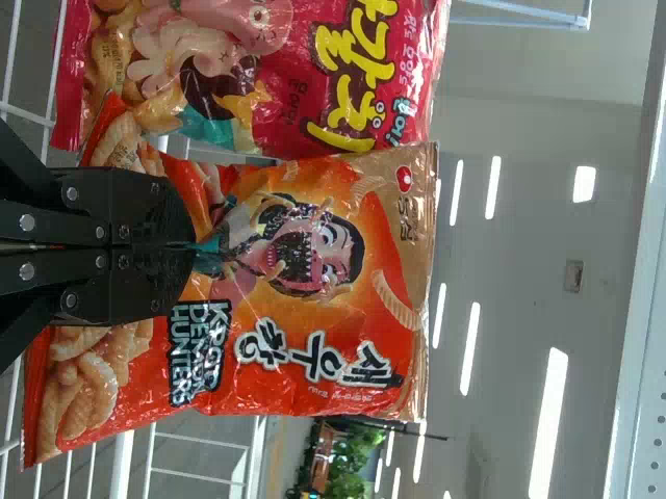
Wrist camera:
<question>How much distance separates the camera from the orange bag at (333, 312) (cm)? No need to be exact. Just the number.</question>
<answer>21</answer>
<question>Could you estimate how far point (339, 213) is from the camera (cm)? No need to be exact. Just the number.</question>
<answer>20</answer>
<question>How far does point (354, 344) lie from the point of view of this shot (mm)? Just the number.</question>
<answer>215</answer>
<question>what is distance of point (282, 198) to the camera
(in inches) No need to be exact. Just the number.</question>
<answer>8</answer>
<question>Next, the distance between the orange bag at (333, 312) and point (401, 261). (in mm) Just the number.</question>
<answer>45</answer>
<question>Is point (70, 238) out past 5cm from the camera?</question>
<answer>yes</answer>
